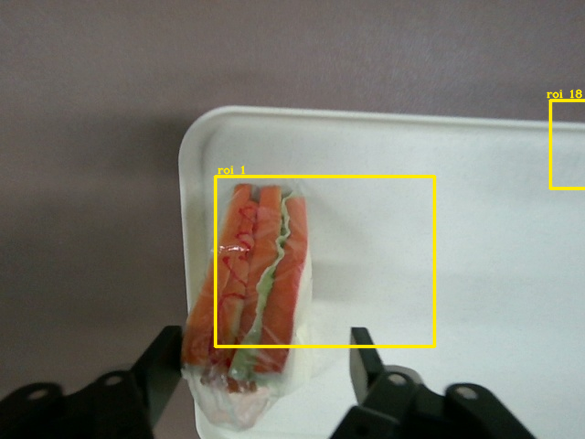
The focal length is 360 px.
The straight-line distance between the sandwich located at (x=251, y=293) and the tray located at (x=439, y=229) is 13.4 centimeters.
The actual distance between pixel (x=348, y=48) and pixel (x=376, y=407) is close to 18.0 centimeters.
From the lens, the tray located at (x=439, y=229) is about 22.5 centimeters away.
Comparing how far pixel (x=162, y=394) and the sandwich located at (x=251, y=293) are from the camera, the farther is the sandwich located at (x=251, y=293).
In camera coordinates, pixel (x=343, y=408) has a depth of 27.2 centimeters.
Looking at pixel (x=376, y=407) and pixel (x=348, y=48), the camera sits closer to pixel (x=376, y=407).
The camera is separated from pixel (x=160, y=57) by 20.3 centimeters.
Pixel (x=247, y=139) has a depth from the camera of 21.3 centimeters.
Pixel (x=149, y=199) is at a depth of 23.0 centimeters.
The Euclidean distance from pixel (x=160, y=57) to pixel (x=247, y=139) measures 6.7 centimeters.
